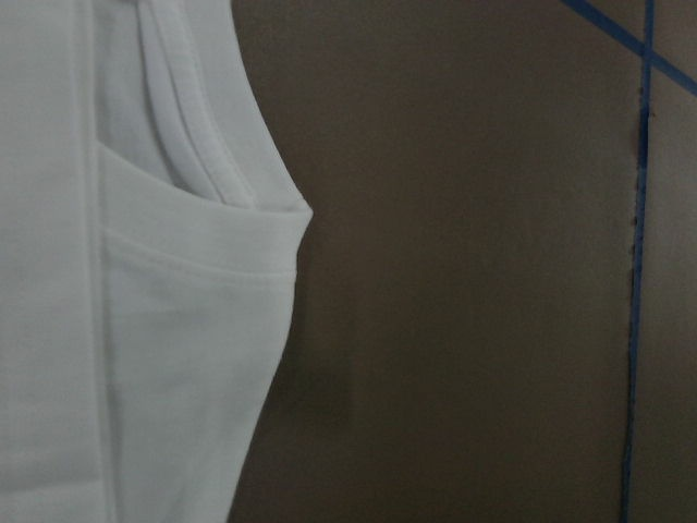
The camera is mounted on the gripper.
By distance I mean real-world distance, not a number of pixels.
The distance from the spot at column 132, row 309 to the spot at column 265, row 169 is six centimetres.
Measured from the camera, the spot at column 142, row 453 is fifteen centimetres away.
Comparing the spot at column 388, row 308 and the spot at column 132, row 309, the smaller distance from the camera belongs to the spot at column 132, row 309.
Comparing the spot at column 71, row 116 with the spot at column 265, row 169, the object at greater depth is the spot at column 265, row 169.
